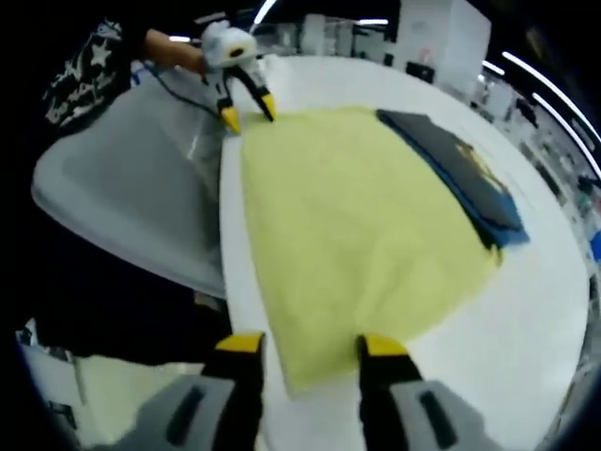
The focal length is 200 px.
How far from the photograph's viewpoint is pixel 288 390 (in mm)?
98

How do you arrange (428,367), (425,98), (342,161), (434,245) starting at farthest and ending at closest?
1. (425,98)
2. (342,161)
3. (434,245)
4. (428,367)

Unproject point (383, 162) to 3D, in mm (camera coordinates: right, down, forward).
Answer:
(91, -100, 214)

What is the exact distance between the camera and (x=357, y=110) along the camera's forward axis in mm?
300

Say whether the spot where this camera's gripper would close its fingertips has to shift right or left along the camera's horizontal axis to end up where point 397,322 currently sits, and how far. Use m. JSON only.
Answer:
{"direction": "right", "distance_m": 0.051}

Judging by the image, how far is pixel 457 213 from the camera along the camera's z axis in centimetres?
17.6

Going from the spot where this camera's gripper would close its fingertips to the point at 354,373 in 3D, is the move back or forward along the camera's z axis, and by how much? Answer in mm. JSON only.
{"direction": "back", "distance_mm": 24}

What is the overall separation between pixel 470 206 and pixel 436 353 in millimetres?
178

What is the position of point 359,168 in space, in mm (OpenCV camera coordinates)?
(56, -84, 204)

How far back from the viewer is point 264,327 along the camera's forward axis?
0.120 metres

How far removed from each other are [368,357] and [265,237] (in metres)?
0.115

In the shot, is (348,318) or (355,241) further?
(355,241)

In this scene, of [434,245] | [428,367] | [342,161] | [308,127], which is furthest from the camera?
[308,127]

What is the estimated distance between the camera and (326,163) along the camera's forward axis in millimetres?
206

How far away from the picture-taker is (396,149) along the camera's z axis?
0.232m

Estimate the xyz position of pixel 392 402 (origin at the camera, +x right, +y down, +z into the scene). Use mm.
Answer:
(29, 55, 47)

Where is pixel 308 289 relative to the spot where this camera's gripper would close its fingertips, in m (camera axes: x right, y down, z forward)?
(-0.011, -0.024, 0.006)

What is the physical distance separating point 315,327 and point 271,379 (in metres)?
0.046

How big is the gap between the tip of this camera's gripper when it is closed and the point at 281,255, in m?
0.060

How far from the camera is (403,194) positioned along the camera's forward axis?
0.607ft

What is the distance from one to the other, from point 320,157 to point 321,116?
0.421 feet

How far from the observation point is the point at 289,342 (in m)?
0.115

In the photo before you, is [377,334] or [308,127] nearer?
[377,334]

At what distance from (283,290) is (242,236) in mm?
58

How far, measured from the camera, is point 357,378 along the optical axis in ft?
0.334

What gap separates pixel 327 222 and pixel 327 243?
0.069 ft
